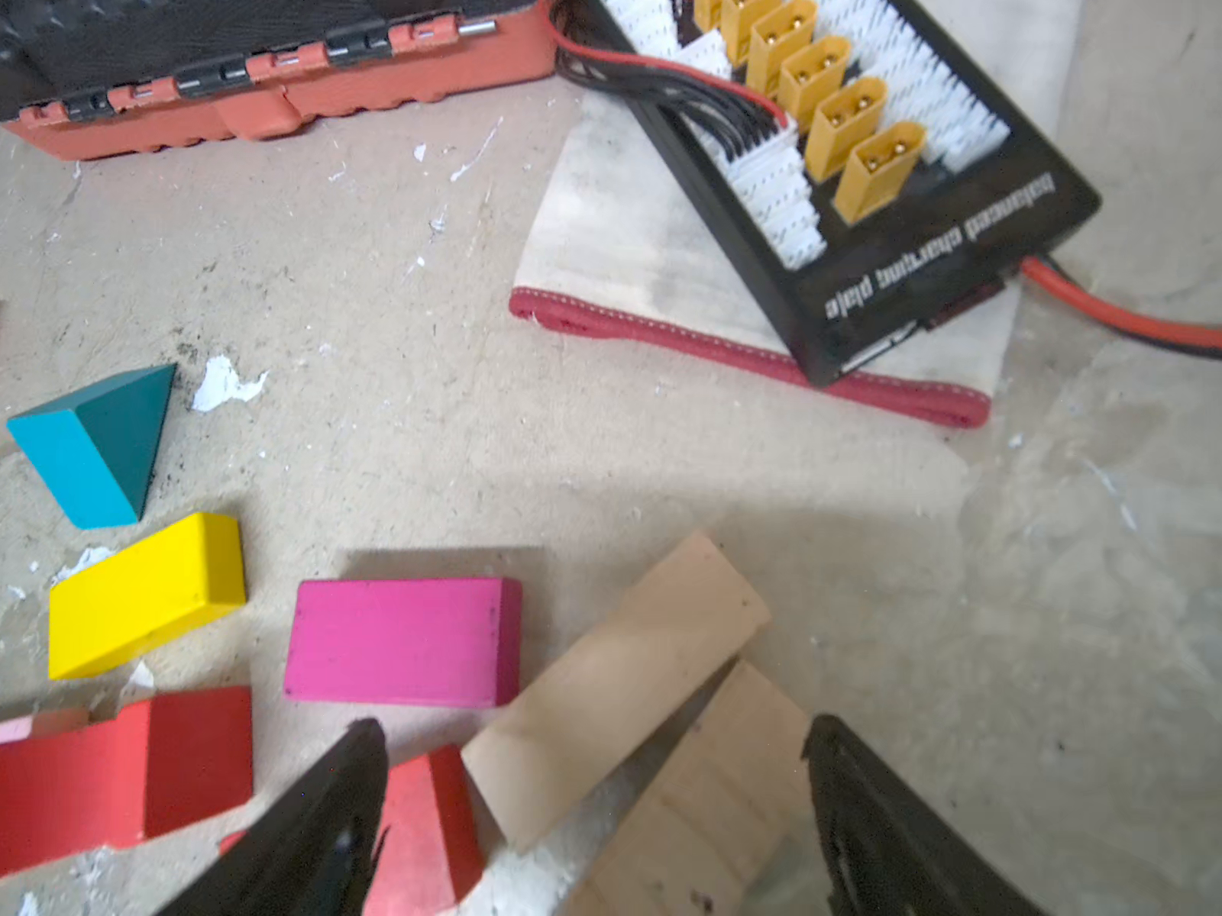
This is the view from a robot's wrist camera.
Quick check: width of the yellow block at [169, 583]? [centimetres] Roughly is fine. 3 cm
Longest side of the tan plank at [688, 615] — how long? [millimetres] 76 mm
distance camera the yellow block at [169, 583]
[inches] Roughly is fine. 6 in
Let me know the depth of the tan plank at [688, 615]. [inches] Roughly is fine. 5 in
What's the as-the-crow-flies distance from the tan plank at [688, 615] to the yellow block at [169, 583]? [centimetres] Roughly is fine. 15 cm
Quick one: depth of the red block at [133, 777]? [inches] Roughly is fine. 5 in
